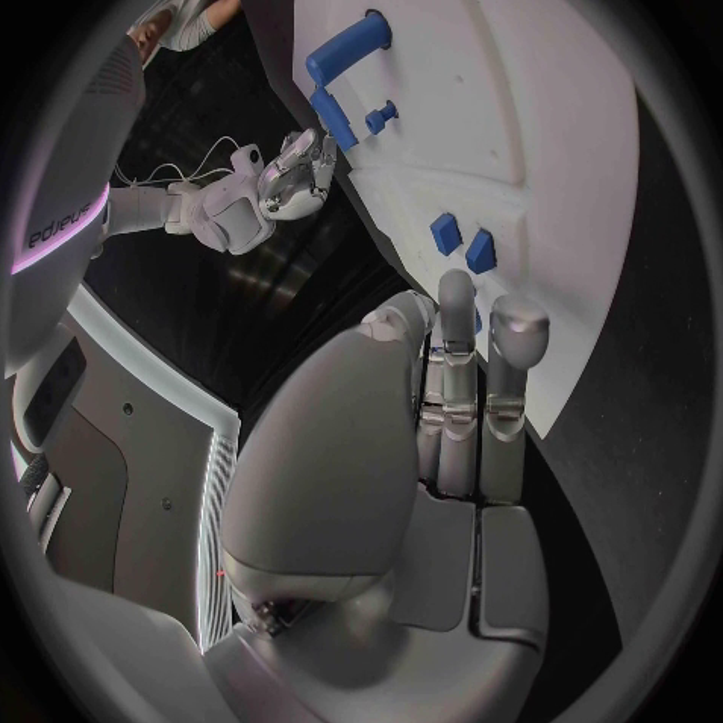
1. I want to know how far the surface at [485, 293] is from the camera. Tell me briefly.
15.9 cm from the camera.
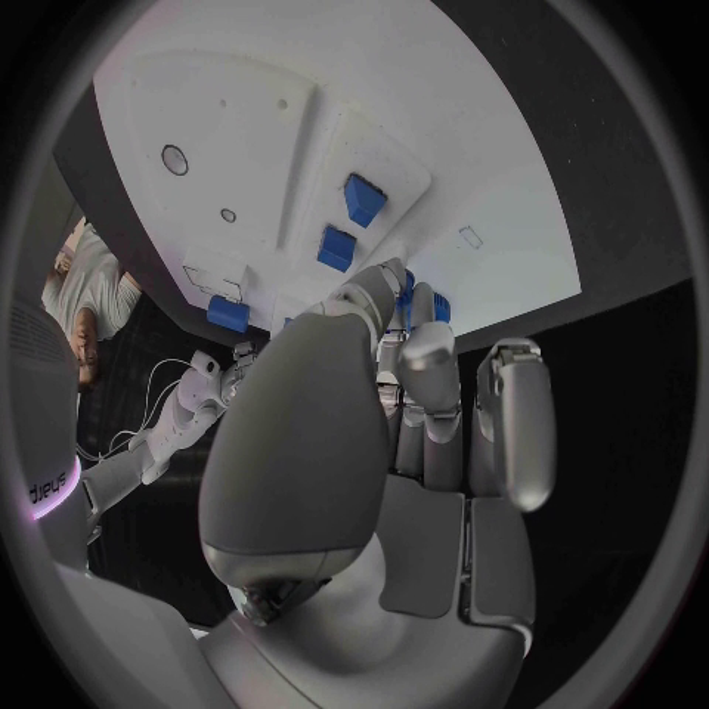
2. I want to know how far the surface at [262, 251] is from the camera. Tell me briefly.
16.2 cm from the camera.
